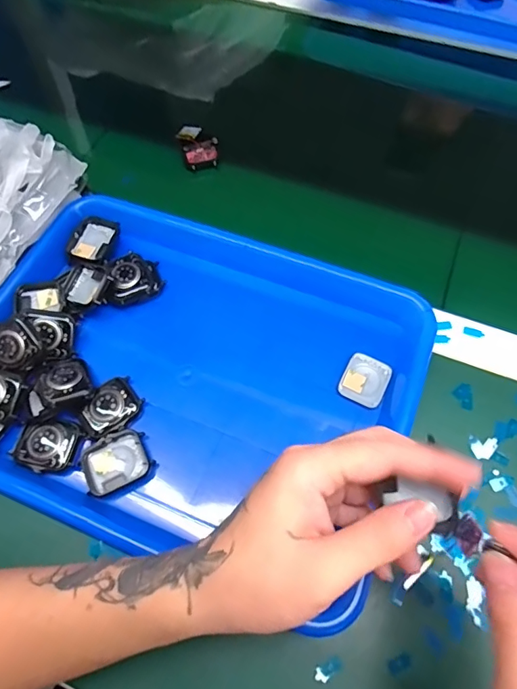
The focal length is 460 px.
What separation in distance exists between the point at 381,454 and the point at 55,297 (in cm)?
29.2

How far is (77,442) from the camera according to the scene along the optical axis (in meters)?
0.333

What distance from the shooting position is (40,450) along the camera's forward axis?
328 millimetres

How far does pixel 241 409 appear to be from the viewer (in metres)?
0.352

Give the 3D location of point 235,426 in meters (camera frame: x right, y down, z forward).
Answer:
(-0.017, 0.061, 0.346)

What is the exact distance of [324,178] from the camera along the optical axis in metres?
1.093

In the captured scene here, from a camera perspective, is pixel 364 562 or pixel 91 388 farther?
pixel 91 388

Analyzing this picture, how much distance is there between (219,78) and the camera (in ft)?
2.654

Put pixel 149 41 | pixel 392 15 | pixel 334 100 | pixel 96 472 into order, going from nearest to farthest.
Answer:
pixel 96 472 → pixel 392 15 → pixel 149 41 → pixel 334 100

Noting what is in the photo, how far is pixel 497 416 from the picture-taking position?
0.350 meters

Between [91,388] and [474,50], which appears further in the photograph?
[474,50]

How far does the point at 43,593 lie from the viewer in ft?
0.768

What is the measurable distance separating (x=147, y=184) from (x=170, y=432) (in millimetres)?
693

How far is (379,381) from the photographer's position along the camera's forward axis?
35.5 cm

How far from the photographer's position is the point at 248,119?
97.8cm

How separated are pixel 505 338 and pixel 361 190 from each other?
2.703 ft

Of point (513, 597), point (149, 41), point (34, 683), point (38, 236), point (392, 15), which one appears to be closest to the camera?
point (513, 597)

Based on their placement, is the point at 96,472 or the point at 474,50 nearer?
the point at 96,472

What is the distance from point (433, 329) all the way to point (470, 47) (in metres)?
0.464

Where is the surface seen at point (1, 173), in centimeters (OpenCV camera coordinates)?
(-20.0, -13.2, 36.0)

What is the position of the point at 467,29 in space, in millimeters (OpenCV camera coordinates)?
(261, -394, 580)

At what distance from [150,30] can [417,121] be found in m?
0.618

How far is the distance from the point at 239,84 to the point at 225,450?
852mm
